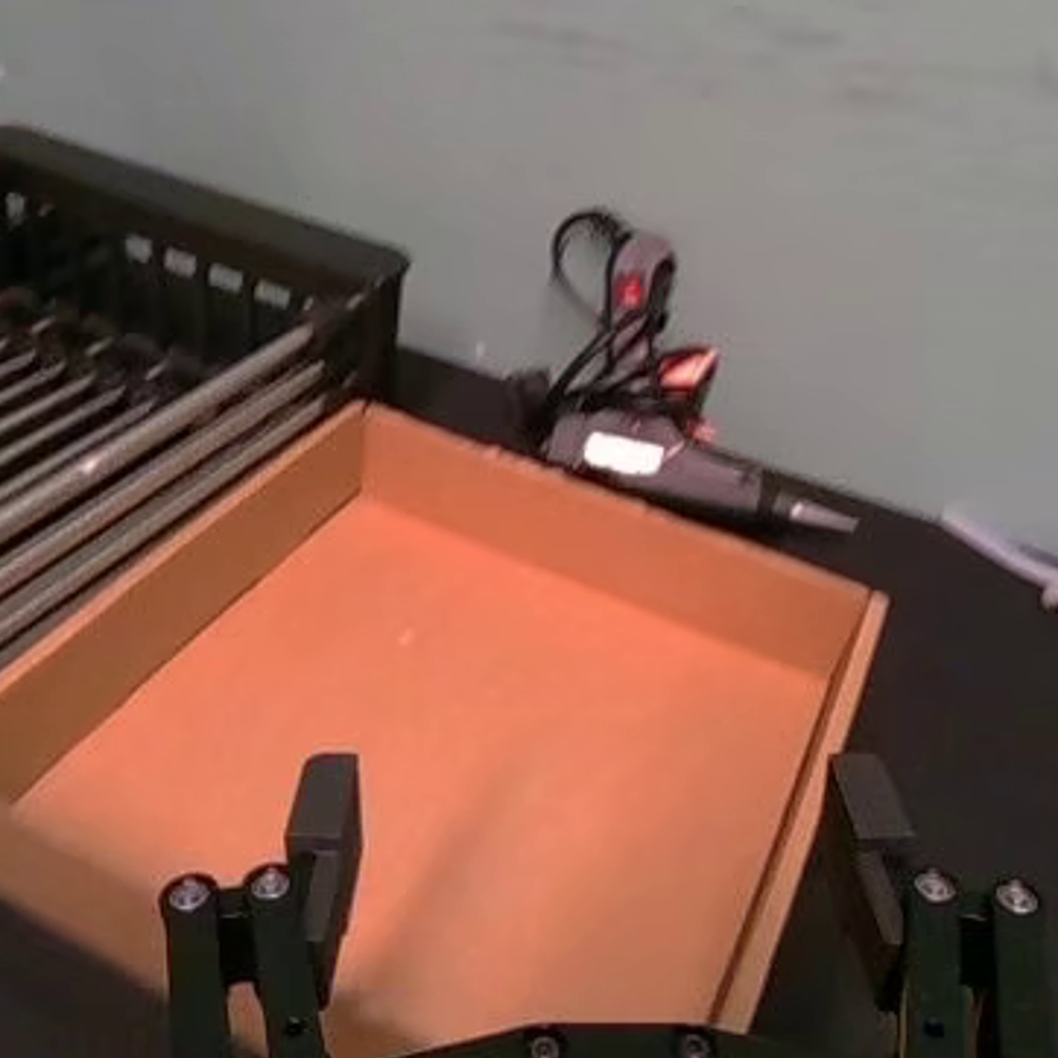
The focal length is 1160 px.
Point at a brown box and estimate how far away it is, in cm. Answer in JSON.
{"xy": [588, 697], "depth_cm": 36.7}
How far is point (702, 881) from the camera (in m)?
0.313
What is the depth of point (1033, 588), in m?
0.447
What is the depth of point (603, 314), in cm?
46.8
